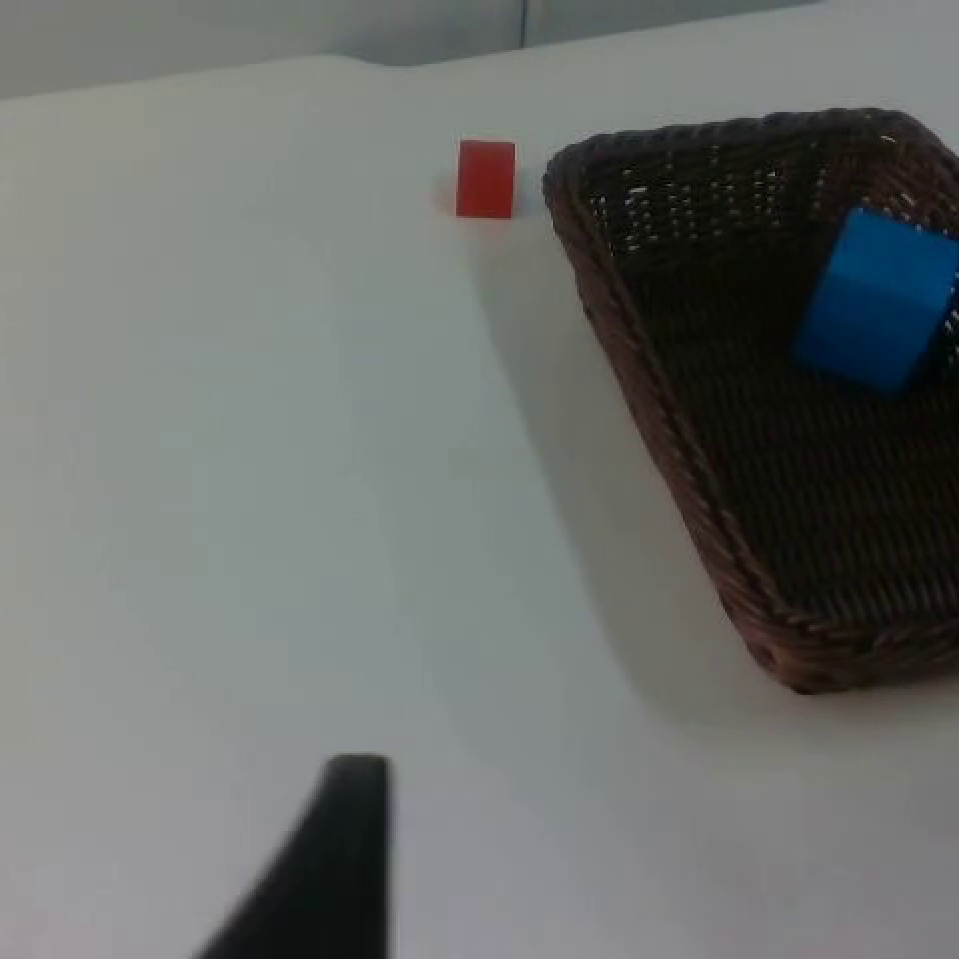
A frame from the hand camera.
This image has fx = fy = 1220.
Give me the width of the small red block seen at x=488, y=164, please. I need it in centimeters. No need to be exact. 3
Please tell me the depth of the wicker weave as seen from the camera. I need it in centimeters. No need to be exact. 50
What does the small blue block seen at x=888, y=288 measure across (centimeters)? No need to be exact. 5
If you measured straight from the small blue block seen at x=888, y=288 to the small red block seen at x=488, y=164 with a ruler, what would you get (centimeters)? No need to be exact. 21
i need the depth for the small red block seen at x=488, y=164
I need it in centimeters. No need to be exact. 63
